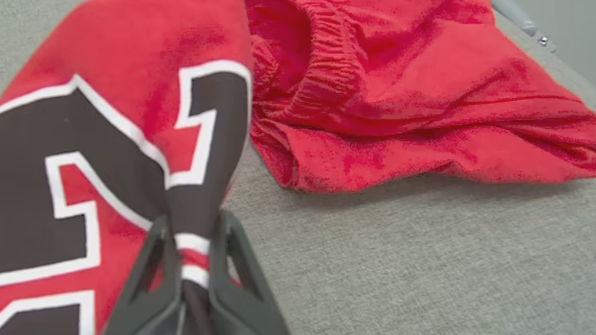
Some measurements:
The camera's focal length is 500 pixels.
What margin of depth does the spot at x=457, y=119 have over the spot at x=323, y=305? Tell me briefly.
Roughly 39 mm farther from the camera.
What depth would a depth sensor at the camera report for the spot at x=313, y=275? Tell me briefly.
About 202 mm from the camera.
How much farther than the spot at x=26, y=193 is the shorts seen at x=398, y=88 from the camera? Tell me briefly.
About 123 mm further away.
